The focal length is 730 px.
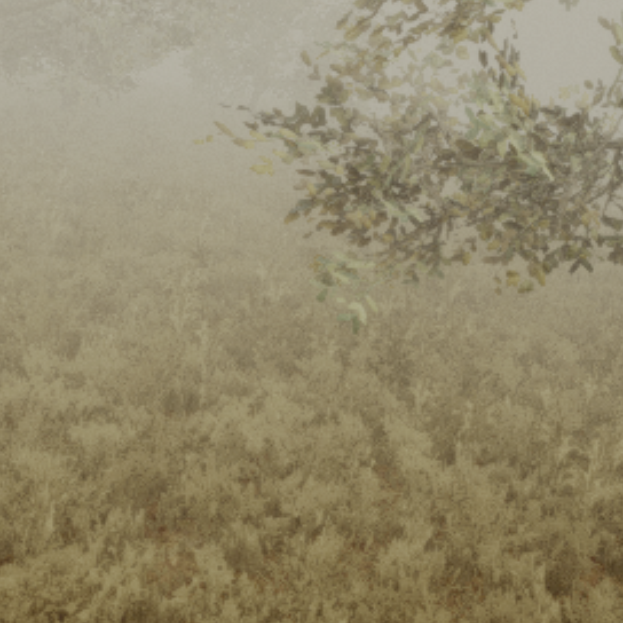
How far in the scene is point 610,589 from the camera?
5351 millimetres

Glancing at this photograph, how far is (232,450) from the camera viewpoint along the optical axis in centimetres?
688

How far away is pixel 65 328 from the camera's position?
8627 millimetres

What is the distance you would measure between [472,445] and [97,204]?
8.17 metres

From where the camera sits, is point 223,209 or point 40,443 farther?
point 223,209

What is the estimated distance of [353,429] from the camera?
697cm

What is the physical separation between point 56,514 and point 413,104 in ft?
15.9

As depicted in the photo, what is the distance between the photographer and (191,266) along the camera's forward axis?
1008 cm

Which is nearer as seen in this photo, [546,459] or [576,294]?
[546,459]

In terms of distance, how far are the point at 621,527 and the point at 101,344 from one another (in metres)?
5.34

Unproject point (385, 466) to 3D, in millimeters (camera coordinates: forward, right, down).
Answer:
(7327, 776, 1429)

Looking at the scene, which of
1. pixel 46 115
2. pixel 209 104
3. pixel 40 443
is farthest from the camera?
pixel 209 104

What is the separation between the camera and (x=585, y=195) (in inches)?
289

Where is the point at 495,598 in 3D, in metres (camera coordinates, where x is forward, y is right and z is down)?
(5.28, 1.32, 1.96)

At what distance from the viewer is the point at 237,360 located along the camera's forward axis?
9.11 meters

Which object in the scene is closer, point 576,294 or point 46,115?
point 576,294

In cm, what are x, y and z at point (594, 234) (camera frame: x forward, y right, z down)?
(543, 222, -60)

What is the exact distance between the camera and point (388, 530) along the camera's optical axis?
6.23m

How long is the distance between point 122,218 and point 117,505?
7093 millimetres

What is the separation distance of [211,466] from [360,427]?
1.65 metres

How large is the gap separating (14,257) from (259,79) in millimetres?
20081

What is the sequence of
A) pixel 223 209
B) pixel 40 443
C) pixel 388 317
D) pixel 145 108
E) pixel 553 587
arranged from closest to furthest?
pixel 553 587 < pixel 40 443 < pixel 388 317 < pixel 223 209 < pixel 145 108

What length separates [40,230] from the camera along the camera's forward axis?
480 inches
